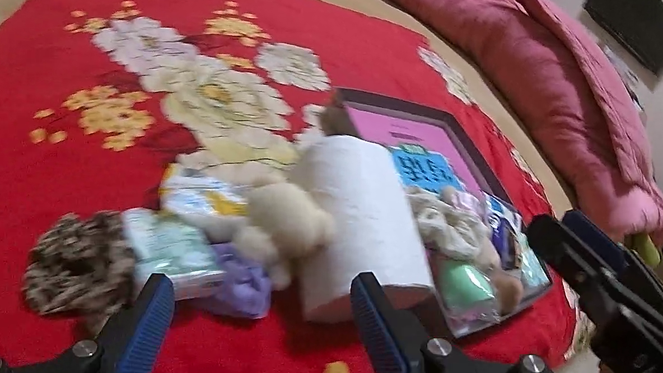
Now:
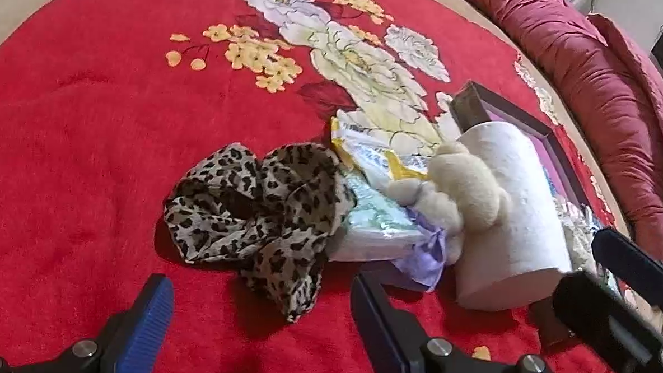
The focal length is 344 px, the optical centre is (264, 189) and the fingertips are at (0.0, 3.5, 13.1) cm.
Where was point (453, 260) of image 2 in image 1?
[281, 286]
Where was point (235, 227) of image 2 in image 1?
[71, 283]
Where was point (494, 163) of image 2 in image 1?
[321, 183]
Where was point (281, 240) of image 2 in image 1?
[91, 293]
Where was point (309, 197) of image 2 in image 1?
[104, 258]
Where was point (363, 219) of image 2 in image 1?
[154, 269]
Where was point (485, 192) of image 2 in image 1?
[296, 220]
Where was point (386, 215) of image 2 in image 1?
[180, 261]
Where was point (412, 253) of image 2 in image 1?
[222, 288]
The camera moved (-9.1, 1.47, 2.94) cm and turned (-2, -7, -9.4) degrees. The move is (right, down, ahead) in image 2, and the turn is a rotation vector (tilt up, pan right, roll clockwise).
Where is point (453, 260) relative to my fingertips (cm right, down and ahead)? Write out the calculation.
Match in image 1: (281, 286)
Lens distortion: too large to triangulate
Depth ≈ 19.3 cm
Right of the camera ≈ 12.1 cm
Down from the camera ≈ 4.5 cm
Offset = (right, down, depth) - fingertips = (12.1, 4.5, 19.3) - (0.0, 3.5, 13.1) = (12.1, 1.0, 6.2) cm
Between the fingers? no
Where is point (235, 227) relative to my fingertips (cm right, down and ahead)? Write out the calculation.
Match in image 1: (71, 283)
Lens distortion: too large to triangulate
Depth ≈ 16.7 cm
Right of the camera = (x - centre x) × depth / focal length = (235 - 264) × 16.7 / 344 = -1.4 cm
Down from the camera = (y - centre y) × depth / focal length = (227 - 189) × 16.7 / 344 = 1.8 cm
Offset = (right, down, depth) - fingertips = (-1.4, 1.8, 16.7) - (0.0, 3.5, 13.1) = (-1.4, -1.7, 3.6) cm
Between the fingers? no
